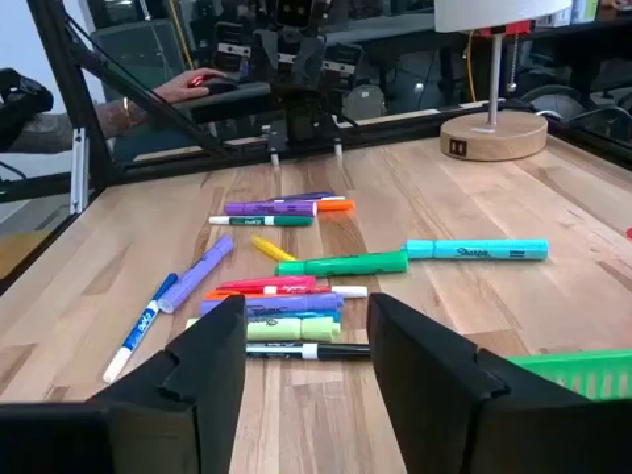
Query: Which direction should the blue marker at 510,249 be nudged, left or right, to bring it sideways toward the black marker at 314,350 in the picture?
1) right 2) left
Result: 2)
Query: If a robot asked for the rightmost of the blue marker at 510,249 and the black marker at 314,350 picked the blue marker at 510,249, did it make a mistake?
1) yes 2) no
Result: 2)
Query: Reading the picture as a north-up map, is the black marker at 314,350 further south than the blue marker at 510,249?
1) no 2) yes
Result: 2)
